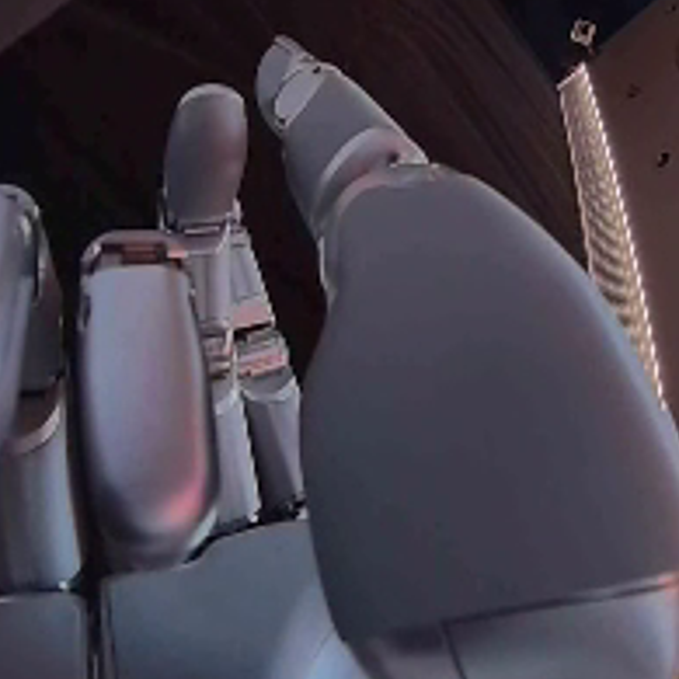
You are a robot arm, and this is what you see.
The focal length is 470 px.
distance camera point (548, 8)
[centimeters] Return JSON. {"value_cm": 282.9}
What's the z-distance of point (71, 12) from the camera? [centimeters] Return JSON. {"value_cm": 33.0}
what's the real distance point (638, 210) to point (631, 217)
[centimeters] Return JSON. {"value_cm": 4.3}
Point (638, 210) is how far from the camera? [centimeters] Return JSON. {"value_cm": 186.1}
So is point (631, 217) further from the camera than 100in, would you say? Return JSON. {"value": false}
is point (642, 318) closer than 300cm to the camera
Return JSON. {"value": true}
